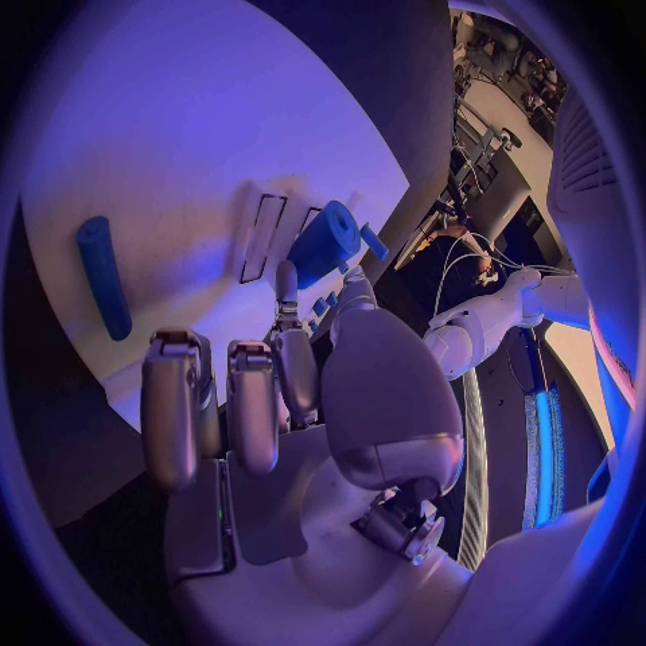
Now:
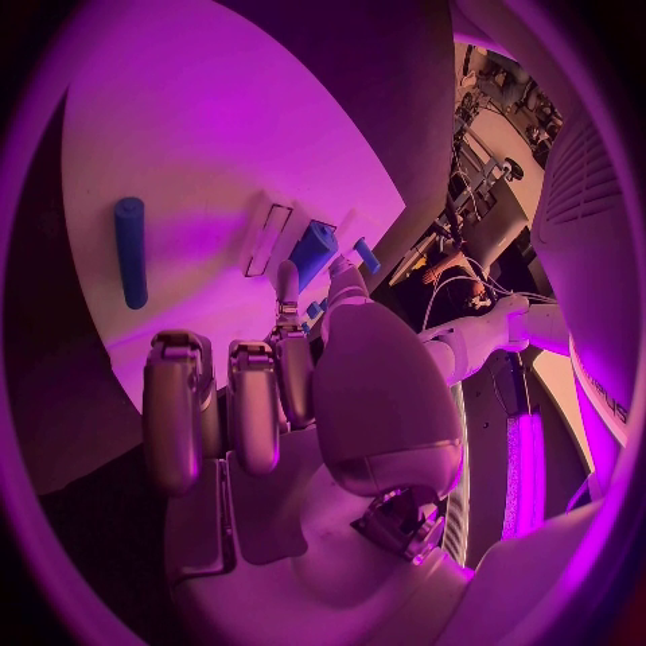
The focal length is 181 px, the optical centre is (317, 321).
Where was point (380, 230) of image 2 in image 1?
[385, 213]
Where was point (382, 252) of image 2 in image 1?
[388, 235]
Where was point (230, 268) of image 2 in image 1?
[222, 277]
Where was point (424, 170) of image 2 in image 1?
[427, 145]
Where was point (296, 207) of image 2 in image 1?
[291, 196]
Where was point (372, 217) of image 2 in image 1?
[376, 200]
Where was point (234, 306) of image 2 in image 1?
[233, 316]
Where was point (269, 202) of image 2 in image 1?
[259, 193]
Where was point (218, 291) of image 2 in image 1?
[213, 303]
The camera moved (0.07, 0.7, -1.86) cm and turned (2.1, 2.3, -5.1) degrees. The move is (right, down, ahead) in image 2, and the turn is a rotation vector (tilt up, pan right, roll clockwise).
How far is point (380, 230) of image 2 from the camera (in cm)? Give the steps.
Same point in image 1: (385, 213)
Lens distortion: too large to triangulate
Depth ≈ 28.7 cm
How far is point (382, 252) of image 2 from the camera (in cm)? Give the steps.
Same point in image 1: (388, 235)
Lens distortion: too large to triangulate
Depth ≈ 41.4 cm
